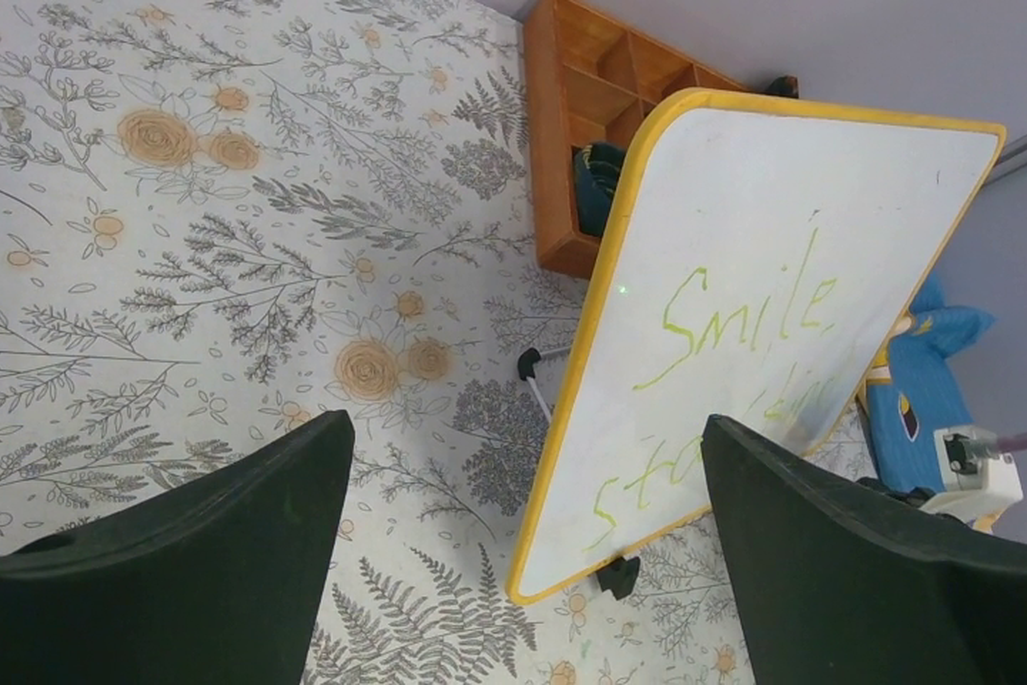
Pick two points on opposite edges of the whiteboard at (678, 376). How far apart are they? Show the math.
Actual span ≈ 29.1 cm
Endpoints: (550, 594), (840, 106)
Span in pixels = √((840 - 550)² + (594 - 106)²) = 568 px
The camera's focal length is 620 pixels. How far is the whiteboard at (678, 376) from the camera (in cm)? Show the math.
Distance = focal length × actual span / span in pixels = 620 × 29.1 / 568 = 31.8 cm
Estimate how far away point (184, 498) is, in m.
0.09
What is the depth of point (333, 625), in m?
0.31
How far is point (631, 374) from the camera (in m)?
0.28
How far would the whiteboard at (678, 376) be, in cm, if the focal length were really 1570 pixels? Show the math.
Distance = focal length × actual span / span in pixels = 1570 × 29.1 / 568 = 80.4 cm
